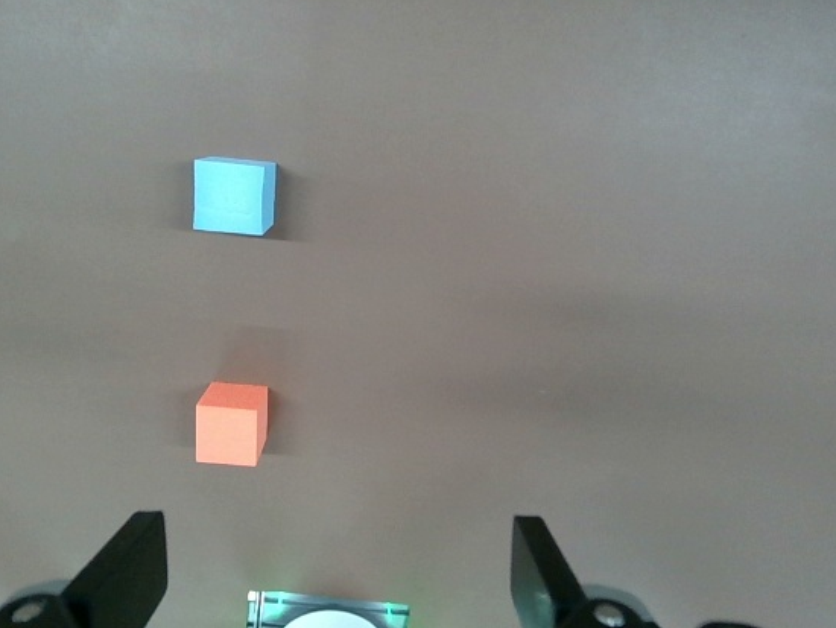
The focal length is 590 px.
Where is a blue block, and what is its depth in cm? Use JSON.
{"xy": [233, 189], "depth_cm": 50.4}
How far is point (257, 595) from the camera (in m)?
0.708
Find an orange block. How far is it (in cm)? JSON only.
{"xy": [233, 411], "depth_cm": 56.9}
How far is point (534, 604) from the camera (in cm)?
12.7
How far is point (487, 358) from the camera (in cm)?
62.1
